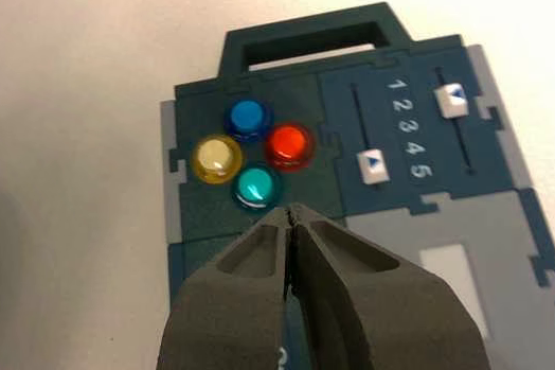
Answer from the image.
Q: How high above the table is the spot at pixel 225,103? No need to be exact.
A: It's 86 millimeters up.
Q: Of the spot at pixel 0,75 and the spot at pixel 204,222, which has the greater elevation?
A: The spot at pixel 204,222 is higher.
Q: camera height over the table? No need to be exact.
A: It's 352 millimeters up.
